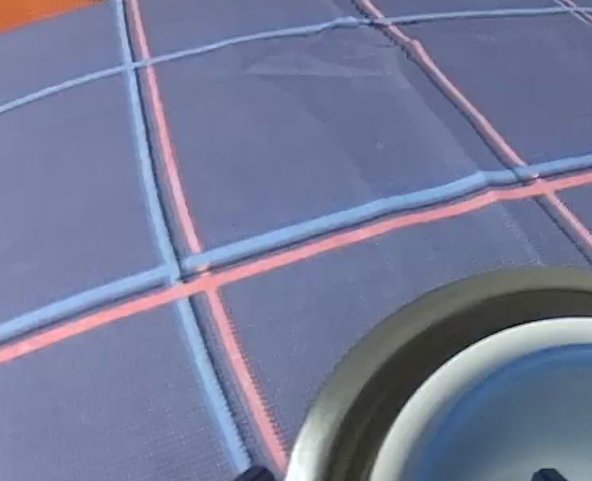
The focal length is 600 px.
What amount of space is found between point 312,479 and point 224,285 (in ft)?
0.335

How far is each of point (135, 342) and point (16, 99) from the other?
0.624ft

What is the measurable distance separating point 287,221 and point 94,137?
0.367ft

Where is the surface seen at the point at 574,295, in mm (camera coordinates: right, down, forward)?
(68, 12, 134)

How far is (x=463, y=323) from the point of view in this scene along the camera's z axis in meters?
0.128

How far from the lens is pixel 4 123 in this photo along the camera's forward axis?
0.936 ft

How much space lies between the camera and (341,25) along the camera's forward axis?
34.0 centimetres

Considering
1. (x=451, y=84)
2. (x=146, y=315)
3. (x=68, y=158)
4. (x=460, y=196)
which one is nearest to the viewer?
(x=146, y=315)

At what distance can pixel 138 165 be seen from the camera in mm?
252

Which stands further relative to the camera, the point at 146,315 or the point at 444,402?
the point at 146,315

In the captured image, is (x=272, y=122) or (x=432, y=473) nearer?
(x=432, y=473)

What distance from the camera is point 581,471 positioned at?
0.429ft

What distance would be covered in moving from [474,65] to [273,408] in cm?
22.6

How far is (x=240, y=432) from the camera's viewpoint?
166mm

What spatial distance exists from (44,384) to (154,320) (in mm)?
44

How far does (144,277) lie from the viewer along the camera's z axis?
208 millimetres

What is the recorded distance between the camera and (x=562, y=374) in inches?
4.95

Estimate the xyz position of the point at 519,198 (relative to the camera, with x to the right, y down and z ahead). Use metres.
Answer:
(0.091, -0.019, 0.231)

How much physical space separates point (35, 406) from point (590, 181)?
23.9 centimetres

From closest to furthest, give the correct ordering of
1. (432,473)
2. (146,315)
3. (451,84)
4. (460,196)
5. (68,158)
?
(432,473)
(146,315)
(460,196)
(68,158)
(451,84)

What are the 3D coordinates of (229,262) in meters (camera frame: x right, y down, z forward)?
(-0.024, 0.007, 0.211)

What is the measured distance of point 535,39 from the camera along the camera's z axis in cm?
33.8

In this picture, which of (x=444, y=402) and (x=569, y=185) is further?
(x=569, y=185)
